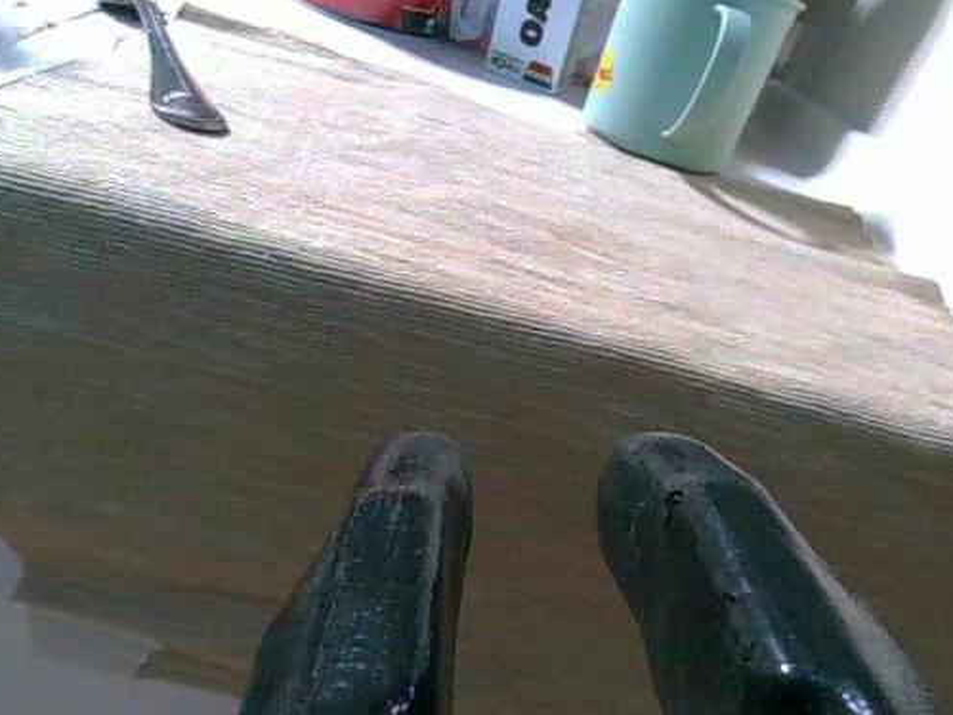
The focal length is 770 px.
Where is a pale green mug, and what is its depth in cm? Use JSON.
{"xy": [698, 33], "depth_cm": 34.5}
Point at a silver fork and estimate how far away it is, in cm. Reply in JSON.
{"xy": [180, 113], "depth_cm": 23.3}
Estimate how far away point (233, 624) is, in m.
0.267
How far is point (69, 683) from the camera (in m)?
0.303
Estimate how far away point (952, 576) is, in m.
0.227
